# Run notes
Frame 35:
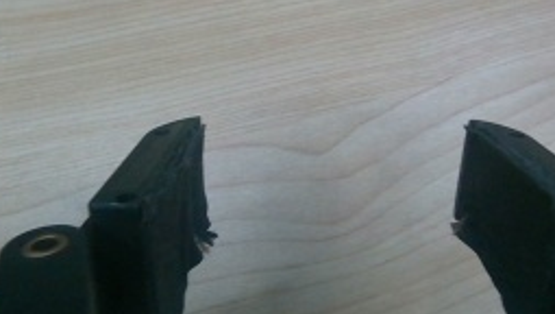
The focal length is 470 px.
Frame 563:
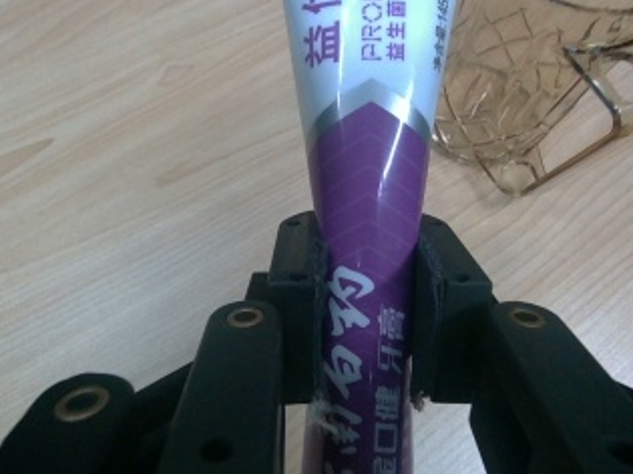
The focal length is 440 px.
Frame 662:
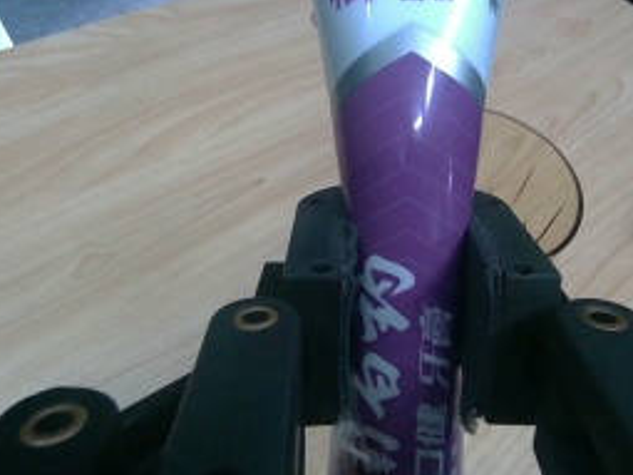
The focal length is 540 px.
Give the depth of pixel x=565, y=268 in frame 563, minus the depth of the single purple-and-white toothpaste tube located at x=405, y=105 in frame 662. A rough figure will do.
12 cm
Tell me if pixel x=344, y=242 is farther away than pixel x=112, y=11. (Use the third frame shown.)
No
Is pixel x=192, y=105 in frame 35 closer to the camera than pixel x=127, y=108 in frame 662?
Yes
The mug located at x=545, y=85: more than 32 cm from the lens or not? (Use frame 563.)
No
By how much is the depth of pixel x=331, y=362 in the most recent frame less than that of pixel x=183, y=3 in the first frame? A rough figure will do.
11 cm
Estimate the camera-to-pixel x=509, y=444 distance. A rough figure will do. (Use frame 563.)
7 cm
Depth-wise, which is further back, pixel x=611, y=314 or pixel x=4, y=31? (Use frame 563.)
Pixel x=4, y=31
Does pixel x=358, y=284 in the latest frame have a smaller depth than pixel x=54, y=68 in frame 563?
Yes
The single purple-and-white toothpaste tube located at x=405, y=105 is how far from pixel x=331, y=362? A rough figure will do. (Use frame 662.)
4 cm
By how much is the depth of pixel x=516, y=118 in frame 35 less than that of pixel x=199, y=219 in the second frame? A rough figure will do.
5 cm
